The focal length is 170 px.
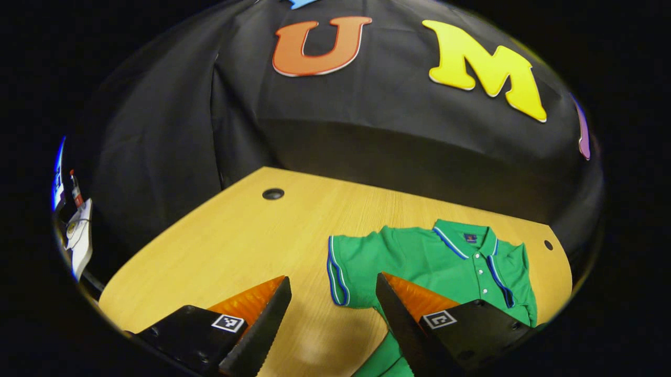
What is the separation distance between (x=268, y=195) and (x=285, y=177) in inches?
4.36

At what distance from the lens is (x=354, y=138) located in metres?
0.389

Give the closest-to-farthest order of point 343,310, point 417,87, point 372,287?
point 343,310, point 372,287, point 417,87

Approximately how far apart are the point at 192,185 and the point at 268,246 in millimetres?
502

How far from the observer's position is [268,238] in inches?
10.51

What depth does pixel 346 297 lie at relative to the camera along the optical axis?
0.569ft

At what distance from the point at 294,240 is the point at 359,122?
321 millimetres

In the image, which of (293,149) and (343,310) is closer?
(343,310)

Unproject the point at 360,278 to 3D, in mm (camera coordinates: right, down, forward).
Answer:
(36, 136, 202)

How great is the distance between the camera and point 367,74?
296 millimetres

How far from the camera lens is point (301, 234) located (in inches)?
11.19

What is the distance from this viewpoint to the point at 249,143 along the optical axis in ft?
1.585

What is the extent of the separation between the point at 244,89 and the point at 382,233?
1.876ft

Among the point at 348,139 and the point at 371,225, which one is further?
the point at 348,139

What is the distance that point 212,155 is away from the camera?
0.484m

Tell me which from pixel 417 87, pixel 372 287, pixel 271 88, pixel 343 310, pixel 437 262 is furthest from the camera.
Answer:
pixel 271 88

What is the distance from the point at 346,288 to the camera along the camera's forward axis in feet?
0.600

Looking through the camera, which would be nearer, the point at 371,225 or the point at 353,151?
the point at 371,225

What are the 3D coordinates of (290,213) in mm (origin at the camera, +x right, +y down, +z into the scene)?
(-91, 51, 336)

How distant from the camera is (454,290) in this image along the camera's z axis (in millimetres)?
161

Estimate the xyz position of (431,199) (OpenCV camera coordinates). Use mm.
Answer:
(271, 26, 414)

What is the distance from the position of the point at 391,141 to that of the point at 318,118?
0.191 m

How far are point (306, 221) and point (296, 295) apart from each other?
0.548 ft
